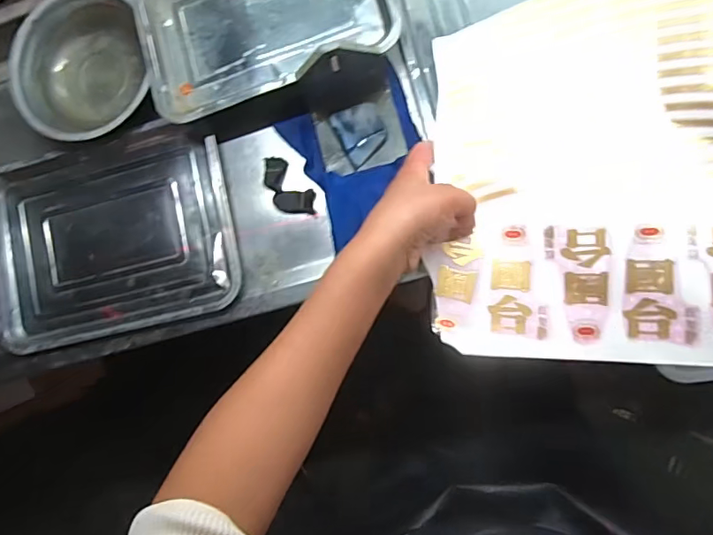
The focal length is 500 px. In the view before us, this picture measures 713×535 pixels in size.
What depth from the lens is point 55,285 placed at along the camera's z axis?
670 millimetres

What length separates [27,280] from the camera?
2.207ft

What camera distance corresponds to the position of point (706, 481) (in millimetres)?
1195

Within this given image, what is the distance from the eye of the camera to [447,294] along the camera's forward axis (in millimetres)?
418

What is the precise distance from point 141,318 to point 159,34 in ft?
1.178

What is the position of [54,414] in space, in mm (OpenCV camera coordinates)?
(-859, 416, 1393)

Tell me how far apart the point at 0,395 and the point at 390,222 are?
1312 mm

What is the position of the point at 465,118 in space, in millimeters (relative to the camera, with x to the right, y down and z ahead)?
(97, -134, 458)

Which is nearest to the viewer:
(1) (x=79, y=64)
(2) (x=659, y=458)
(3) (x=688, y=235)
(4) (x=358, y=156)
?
(3) (x=688, y=235)

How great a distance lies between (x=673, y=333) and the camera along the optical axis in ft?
1.283

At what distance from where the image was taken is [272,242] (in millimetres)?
627

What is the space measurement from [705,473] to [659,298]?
107.5cm

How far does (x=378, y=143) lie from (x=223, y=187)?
0.652 ft

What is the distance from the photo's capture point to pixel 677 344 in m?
0.390

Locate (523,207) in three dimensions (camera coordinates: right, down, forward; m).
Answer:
(0.136, -0.049, 0.421)

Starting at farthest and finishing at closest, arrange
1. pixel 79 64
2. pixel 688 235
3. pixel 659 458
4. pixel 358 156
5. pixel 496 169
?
1. pixel 659 458
2. pixel 79 64
3. pixel 358 156
4. pixel 496 169
5. pixel 688 235

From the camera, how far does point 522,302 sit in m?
0.419

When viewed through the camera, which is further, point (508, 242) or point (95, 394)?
point (95, 394)

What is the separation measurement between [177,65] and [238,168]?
145mm

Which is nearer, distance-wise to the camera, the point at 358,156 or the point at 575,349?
the point at 575,349

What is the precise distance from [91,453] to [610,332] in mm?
1623

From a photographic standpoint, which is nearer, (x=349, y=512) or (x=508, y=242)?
(x=508, y=242)

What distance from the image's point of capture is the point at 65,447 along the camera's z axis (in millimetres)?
1471
